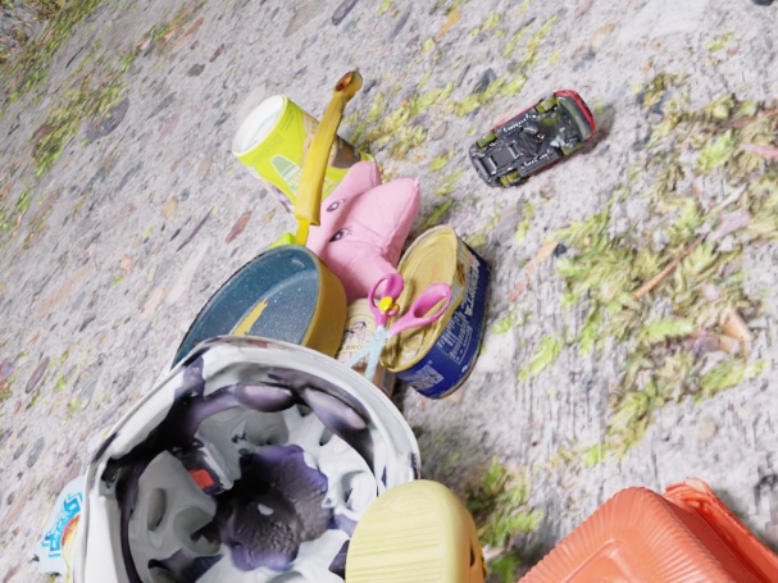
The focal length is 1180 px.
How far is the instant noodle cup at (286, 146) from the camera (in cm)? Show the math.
Endpoints: (252, 109), (332, 190)
Physical size ≈ 12.0 cm
Size in the image = √((332 - 252)² + (190 - 109)²) = 114 px
Depth = focal length × physical size / size in the image = 1180 × 12.0 / 114 = 124.2 cm
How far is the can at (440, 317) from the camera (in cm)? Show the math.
Endpoints: (453, 230), (421, 395)
Physical size ≈ 13.6 cm
Size in the image = √((453 - 421)² + (395 - 230)²) = 168 px
Depth = focal length × physical size / size in the image = 1180 × 13.6 / 168 = 95.5 cm
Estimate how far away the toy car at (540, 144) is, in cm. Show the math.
Endpoints: (478, 175), (588, 108)
Physical size ≈ 10.9 cm
Size in the image = √((588 - 478)² + (175 - 108)²) = 129 px
Depth = focal length × physical size / size in the image = 1180 × 10.9 / 129 = 99.7 cm
